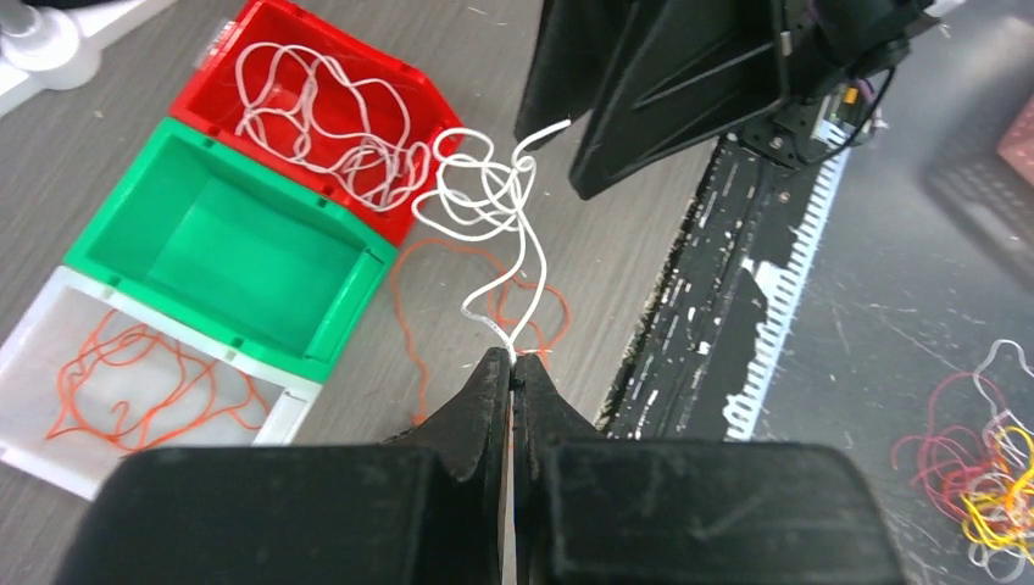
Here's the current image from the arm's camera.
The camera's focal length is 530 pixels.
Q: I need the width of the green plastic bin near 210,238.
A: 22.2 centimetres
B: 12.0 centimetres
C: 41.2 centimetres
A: B
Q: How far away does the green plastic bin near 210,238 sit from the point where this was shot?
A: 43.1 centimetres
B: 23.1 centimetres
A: A
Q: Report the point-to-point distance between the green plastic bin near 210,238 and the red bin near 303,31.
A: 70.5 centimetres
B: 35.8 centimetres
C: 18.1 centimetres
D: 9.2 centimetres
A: C
